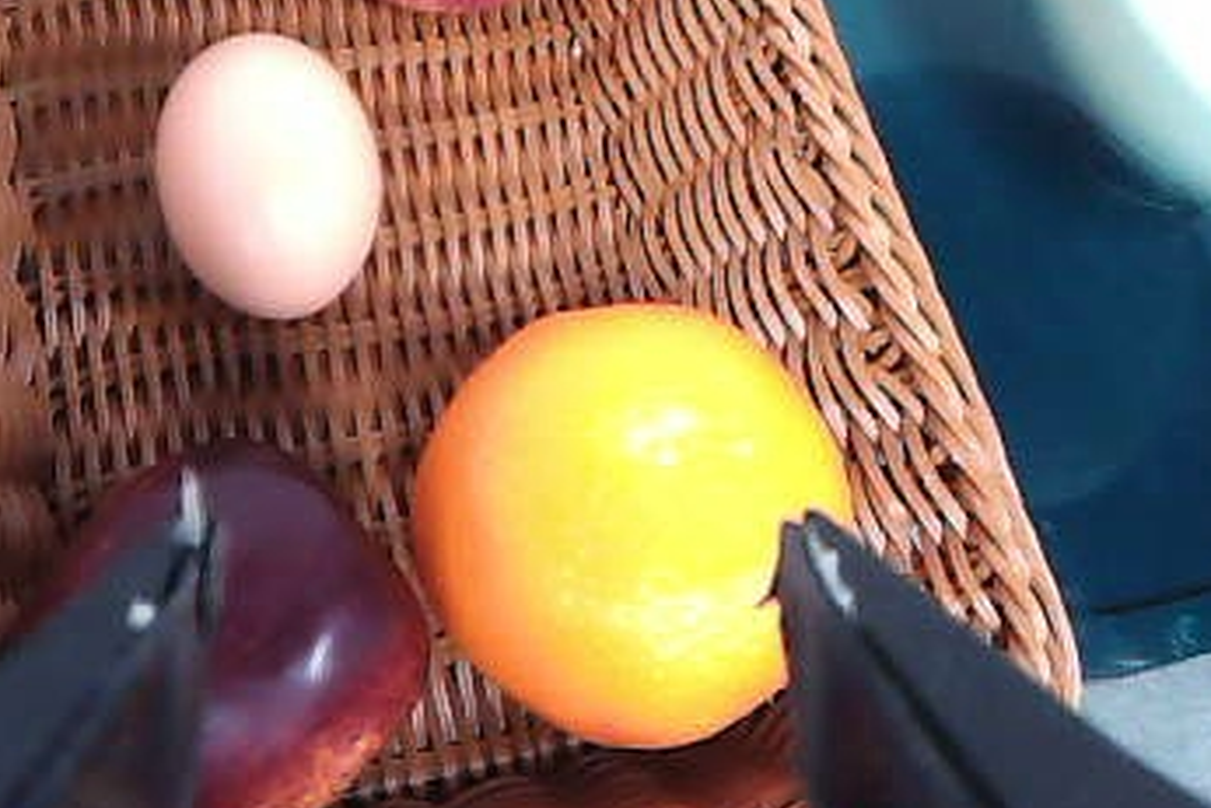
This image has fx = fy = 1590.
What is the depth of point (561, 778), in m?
0.292
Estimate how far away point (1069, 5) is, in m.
0.325
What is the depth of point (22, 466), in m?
0.296
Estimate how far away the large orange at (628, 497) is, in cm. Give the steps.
True size ~ 7.4 cm
Endpoints: (546, 719), (698, 313)
Size in pixels = sqrt((698 - 546)**2 + (719 - 313)**2) = 434 px
Depth = focal length * true size / size in pixels = 1590 * 7.4 / 434 = 27.1 cm
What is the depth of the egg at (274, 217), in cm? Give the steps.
True size ~ 5.6 cm
Endpoints: (245, 38), (291, 317)
Size in pixels = sqrt((291 - 245)**2 + (317 - 38)**2) = 283 px
Depth = focal length * true size / size in pixels = 1590 * 5.6 / 283 = 31.5 cm
